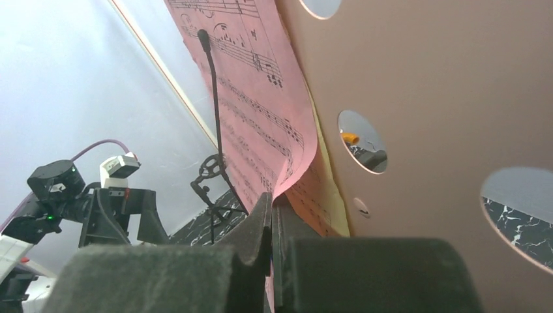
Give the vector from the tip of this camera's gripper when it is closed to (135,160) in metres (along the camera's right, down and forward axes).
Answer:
(-0.265, -0.018, 0.380)

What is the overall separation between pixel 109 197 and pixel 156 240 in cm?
11.7

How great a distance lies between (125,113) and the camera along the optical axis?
33.34 inches

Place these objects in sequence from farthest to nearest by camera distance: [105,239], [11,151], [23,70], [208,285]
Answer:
[11,151]
[23,70]
[105,239]
[208,285]

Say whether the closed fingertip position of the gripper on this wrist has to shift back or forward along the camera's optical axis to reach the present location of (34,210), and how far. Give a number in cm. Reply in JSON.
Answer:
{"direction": "forward", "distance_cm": 35.8}

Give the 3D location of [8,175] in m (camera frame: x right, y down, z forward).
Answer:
(-0.724, 0.042, 0.754)

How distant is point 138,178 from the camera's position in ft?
3.071

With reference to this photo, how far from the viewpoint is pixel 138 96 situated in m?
0.847

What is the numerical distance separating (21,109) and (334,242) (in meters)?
0.967

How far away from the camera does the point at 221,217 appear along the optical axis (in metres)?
0.928

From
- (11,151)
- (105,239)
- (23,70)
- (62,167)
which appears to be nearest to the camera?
(105,239)

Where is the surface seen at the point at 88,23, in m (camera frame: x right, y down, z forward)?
(-0.490, -0.354, 0.726)

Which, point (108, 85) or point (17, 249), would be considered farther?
point (108, 85)

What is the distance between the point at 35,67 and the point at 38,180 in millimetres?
405

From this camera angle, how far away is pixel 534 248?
540 mm

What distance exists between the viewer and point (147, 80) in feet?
2.770

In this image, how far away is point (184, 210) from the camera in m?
1.056

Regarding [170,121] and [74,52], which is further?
[170,121]

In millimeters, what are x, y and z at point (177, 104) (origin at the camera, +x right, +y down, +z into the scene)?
(-322, -180, 914)

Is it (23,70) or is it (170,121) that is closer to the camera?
(23,70)

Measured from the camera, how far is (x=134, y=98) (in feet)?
2.764

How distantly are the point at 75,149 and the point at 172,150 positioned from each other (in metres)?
0.273

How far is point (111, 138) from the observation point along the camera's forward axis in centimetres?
84.9

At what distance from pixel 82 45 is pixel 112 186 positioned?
1.533ft

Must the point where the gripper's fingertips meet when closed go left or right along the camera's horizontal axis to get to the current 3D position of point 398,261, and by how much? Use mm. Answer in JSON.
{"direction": "right", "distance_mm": 16}

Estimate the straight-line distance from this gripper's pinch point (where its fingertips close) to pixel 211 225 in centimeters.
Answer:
83.2
